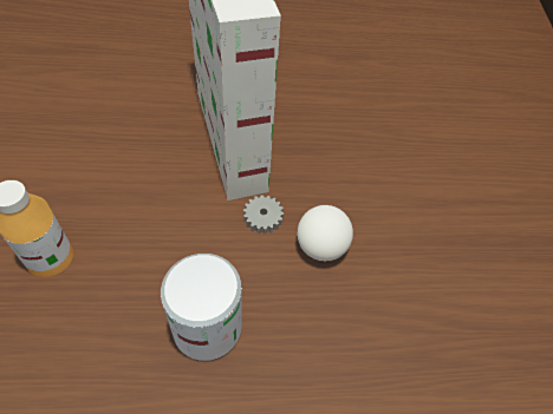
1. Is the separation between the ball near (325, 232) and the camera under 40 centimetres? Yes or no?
No
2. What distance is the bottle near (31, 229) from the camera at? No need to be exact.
53 centimetres
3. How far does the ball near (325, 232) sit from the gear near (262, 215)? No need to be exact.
10 centimetres
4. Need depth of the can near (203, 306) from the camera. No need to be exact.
48 centimetres
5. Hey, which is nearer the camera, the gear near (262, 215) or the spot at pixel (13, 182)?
The spot at pixel (13, 182)
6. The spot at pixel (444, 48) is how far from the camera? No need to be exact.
87 centimetres
